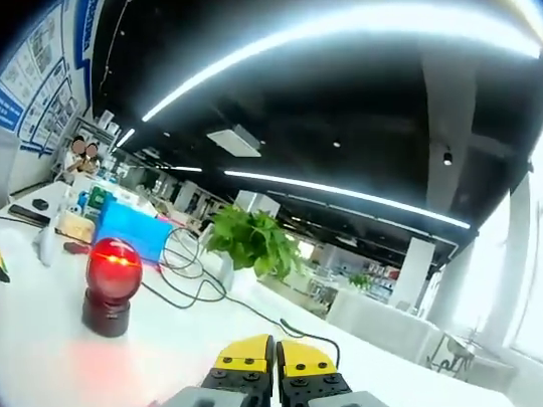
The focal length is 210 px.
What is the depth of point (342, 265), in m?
5.213
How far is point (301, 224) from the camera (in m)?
5.344
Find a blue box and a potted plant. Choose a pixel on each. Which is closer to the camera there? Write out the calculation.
Blue box: pixel (146, 233), depth ≈ 52.2 cm
Potted plant: pixel (250, 238), depth ≈ 69.0 cm
Compare the depths: 52.2 < 69.0
Answer: blue box
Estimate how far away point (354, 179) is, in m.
3.627
